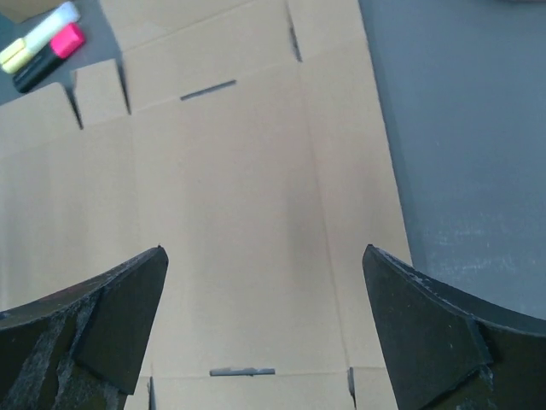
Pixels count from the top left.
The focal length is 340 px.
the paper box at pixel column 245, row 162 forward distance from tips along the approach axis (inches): 5.6
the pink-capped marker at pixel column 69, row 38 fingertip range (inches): 14.7
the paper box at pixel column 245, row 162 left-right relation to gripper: left
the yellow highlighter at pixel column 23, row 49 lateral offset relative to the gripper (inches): 11.4 left
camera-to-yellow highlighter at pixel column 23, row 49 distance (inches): 15.3
